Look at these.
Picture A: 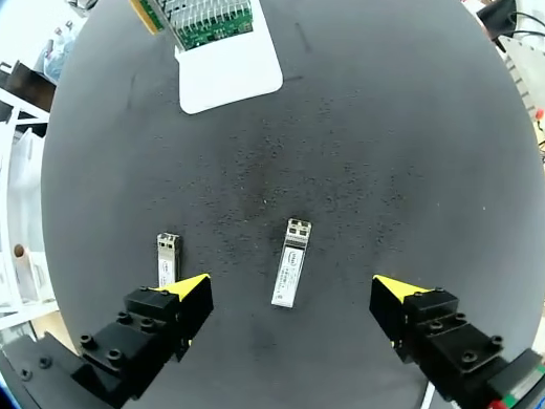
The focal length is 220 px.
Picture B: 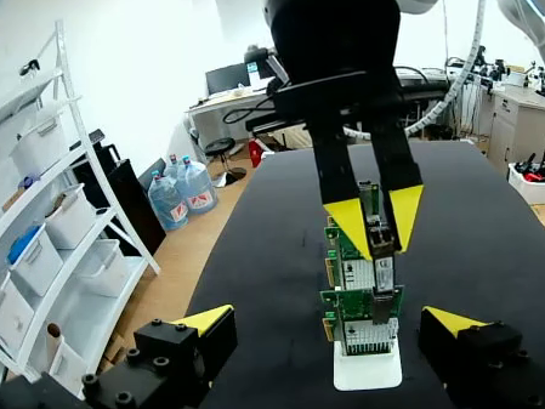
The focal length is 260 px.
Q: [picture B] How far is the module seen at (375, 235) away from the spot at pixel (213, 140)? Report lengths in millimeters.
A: 3255 mm
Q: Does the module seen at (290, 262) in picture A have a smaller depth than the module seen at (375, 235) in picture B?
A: yes
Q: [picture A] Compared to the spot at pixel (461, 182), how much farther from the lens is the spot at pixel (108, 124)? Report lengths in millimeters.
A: 26 mm
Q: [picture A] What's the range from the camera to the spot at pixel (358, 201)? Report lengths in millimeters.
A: 139 mm
